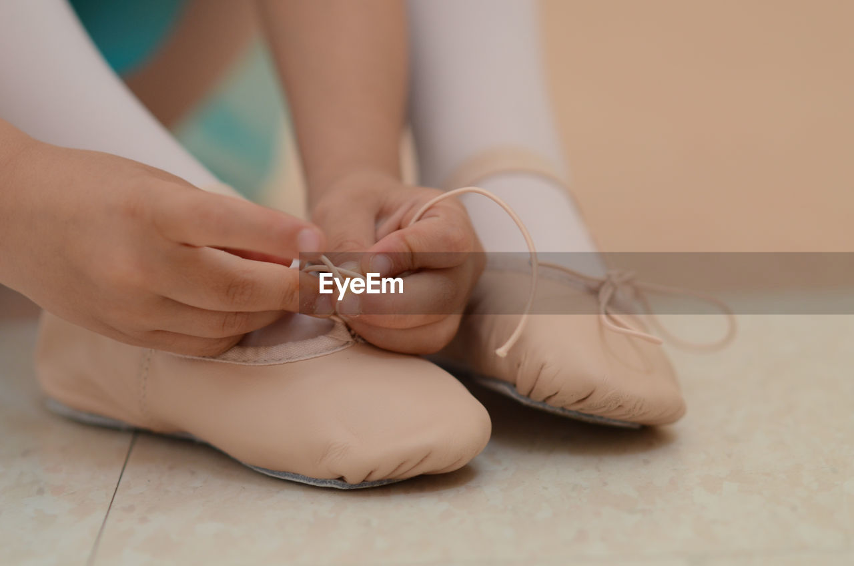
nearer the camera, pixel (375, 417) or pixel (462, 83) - Pixel (375, 417)
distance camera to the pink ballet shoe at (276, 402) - 40.3 cm
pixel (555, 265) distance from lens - 45.7 cm
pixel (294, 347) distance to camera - 41.1 cm
